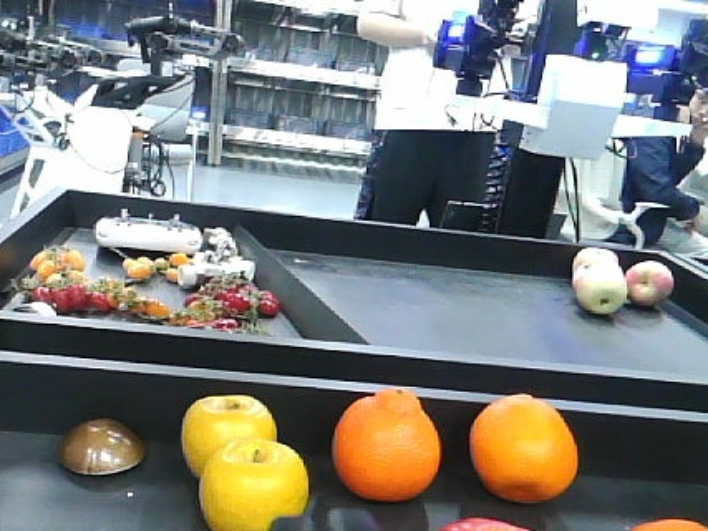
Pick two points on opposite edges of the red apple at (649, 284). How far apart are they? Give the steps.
Real span ≈ 7.9 cm
Edges: (649, 261), (649, 306)
Apparent span = 306 − 261 = 45 px
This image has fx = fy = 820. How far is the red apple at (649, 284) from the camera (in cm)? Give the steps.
Distance from the camera = focal length × real span ÷ apparent span = 820 × 7.9 ÷ 45 = 144.0 cm
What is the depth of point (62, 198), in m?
1.422
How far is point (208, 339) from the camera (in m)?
0.852
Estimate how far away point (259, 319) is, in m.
1.155
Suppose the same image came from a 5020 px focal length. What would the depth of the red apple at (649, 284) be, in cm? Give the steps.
Distance from the camera = focal length × real span ÷ apparent span = 5020 × 7.9 ÷ 45 = 881.3 cm
